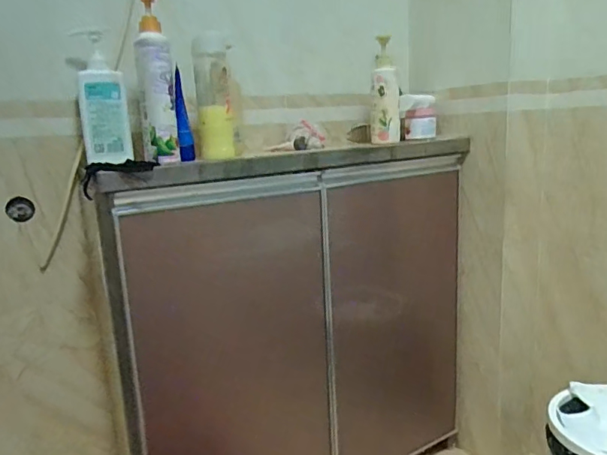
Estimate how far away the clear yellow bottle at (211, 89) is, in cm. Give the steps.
Edge pixels: (208, 31), (218, 160)
True size ≈ 22.5 cm
Apparent size = √((218 − 208)² + (160 − 31)²) = 129 px
Focal length ≈ 490 px
Distance from the camera = focal length × true size ÷ apparent size = 490 × 22.5 ÷ 129 = 85.5 cm
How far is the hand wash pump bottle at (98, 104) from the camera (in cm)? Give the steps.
Edge pixels: (93, 28), (110, 163)
True size ≈ 22.8 cm
Apparent size = √((110 − 93)² + (163 − 28)²) = 136 px
Distance from the camera = focal length × true size ÷ apparent size = 490 × 22.8 ÷ 136 = 82.1 cm
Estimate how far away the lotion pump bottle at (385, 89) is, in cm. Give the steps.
Edge pixels: (385, 35), (385, 143)
True size ≈ 22.8 cm
Apparent size = 143 − 35 = 108 px
Distance from the camera = focal length × true size ÷ apparent size = 490 × 22.8 ÷ 108 = 103.4 cm
